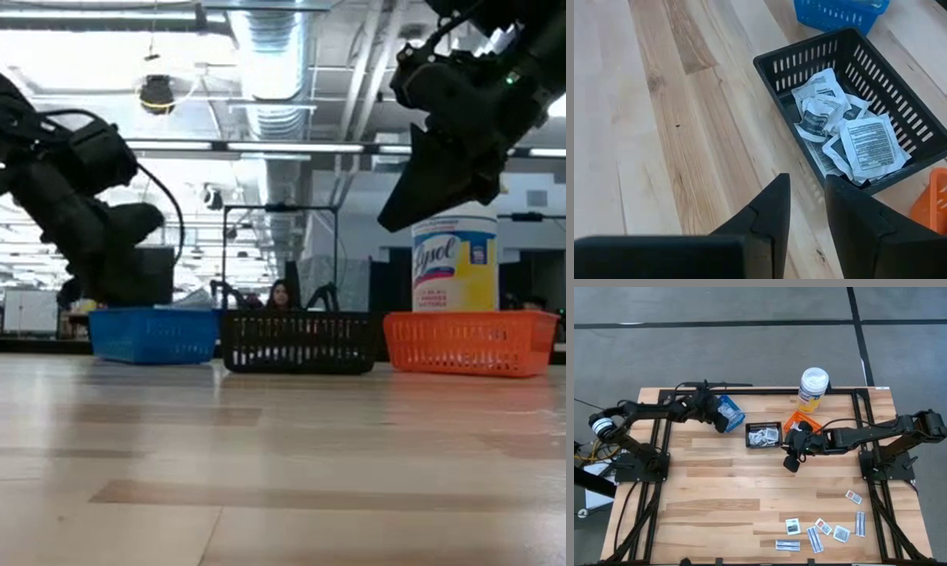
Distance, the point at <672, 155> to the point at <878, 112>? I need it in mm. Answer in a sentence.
The estimated distance from the point at <878, 112> to the point at <672, 155> is 208 mm.
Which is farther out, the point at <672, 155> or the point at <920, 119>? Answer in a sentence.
For the point at <672, 155> versus the point at <920, 119>, the deeper object is the point at <672, 155>.
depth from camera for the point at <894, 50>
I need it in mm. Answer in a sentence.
The camera sees the point at <894, 50> at a depth of 296 mm.
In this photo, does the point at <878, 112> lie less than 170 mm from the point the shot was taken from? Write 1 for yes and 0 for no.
0
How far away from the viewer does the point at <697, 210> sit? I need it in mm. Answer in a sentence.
From the viewpoint of this photo, the point at <697, 210> is 226 mm away.
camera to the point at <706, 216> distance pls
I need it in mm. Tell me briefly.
The point at <706, 216> is at a depth of 223 mm.
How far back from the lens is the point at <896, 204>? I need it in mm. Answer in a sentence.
Looking through the camera, the point at <896, 204> is about 213 mm away.
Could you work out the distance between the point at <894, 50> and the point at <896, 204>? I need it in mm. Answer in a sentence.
The direct distance between the point at <894, 50> and the point at <896, 204> works out to 193 mm.
